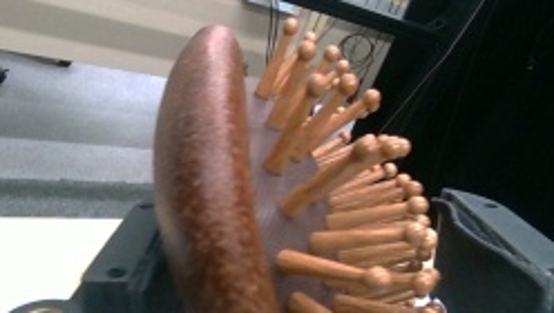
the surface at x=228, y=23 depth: 138.7 cm
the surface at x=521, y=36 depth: 131.0 cm
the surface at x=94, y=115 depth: 170.9 cm
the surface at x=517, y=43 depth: 131.9 cm
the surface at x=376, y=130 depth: 141.5 cm
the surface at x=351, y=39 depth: 158.0 cm
